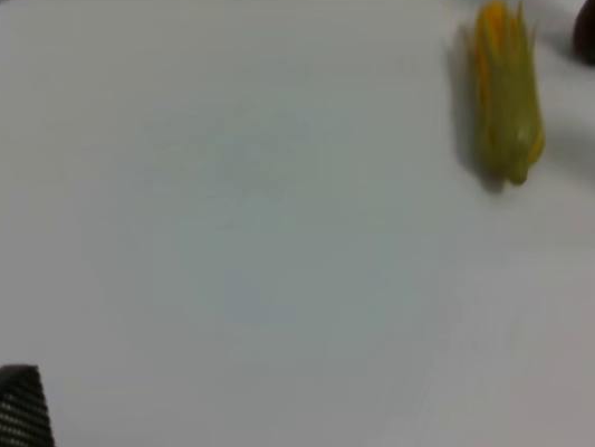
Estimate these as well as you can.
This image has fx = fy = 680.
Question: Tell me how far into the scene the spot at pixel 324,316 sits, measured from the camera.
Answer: It's 0.430 m away.

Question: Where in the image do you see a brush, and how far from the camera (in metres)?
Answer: I don't see a brush.

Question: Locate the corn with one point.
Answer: 506,92

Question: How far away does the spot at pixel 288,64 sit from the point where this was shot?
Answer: Estimated at 0.604 m.

